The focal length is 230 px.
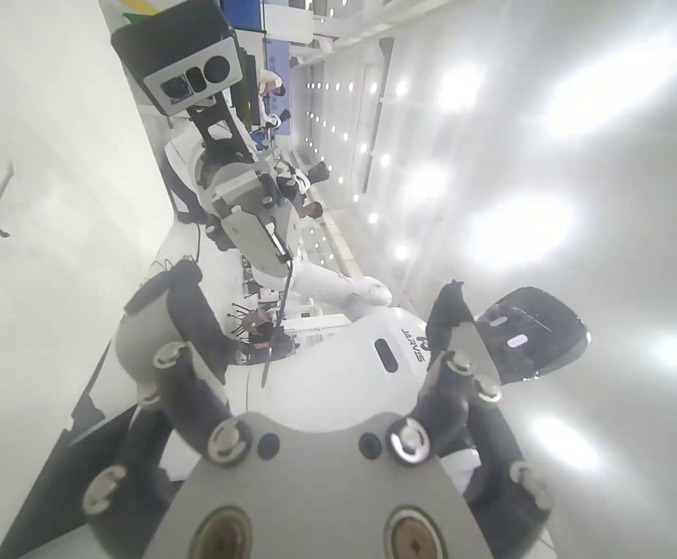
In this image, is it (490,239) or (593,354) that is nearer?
(593,354)

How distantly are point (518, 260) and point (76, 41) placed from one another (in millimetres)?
4865

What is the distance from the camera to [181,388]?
2.79 inches

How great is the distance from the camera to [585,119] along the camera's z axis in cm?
295.0

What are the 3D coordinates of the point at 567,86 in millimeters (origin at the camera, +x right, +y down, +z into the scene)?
(3118, -2471, 3043)

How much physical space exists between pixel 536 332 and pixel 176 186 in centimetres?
255.6

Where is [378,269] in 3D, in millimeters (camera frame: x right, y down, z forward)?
(1506, -243, 6636)

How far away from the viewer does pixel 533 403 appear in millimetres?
3693

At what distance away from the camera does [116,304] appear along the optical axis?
1.386 ft

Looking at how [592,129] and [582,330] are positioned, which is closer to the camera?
[582,330]

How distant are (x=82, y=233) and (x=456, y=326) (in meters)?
0.514

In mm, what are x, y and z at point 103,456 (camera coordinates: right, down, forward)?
(-407, 327, 432)

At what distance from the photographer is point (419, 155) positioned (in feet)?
16.229

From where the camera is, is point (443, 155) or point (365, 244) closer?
point (443, 155)

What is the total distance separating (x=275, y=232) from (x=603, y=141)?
459.2cm

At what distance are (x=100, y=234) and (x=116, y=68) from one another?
36.1cm

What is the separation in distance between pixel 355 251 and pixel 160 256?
5.855 meters

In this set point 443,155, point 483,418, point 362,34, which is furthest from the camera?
point 362,34

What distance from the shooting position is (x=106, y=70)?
1.469 ft

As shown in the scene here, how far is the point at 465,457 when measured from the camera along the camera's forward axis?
1.269 ft

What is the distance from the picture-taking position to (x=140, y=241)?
51.9 cm

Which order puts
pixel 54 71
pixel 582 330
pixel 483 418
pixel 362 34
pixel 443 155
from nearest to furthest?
pixel 483 418 < pixel 54 71 < pixel 582 330 < pixel 443 155 < pixel 362 34

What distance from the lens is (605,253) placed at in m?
2.975
